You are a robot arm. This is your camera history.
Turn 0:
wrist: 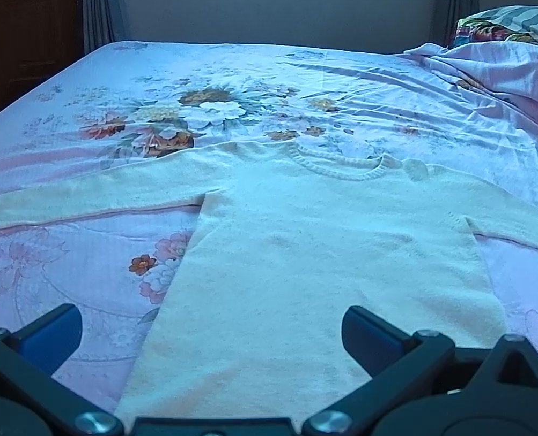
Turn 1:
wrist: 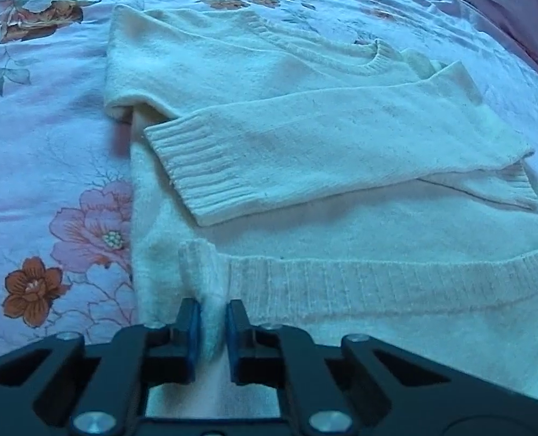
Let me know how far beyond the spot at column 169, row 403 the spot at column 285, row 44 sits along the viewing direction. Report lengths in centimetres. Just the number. 22.7
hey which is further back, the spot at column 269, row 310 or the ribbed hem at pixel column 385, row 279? ribbed hem at pixel column 385, row 279
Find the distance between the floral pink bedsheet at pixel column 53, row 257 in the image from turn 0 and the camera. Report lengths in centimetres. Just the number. 43.5
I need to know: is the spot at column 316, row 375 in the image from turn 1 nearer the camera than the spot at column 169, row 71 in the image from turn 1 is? yes
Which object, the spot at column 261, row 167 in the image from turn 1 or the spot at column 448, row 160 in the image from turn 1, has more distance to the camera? spot at column 448, row 160 in the image from turn 1
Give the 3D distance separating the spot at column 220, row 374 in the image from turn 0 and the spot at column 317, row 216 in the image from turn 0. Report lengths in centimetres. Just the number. 26.2
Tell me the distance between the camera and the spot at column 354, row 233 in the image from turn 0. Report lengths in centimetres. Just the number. 49.6
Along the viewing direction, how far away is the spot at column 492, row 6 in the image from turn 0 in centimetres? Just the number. 167.8
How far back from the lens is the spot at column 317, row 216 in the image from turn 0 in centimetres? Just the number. 52.1
